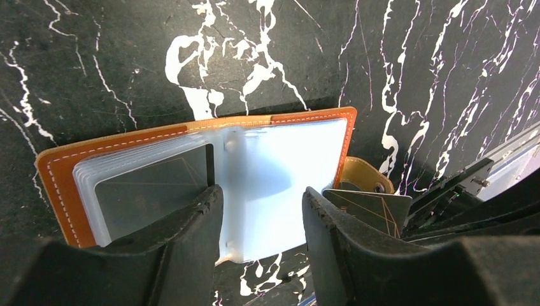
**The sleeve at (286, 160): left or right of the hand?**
Right

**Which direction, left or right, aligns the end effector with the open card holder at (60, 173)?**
Left

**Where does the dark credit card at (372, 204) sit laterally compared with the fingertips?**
Right: 7.1 cm

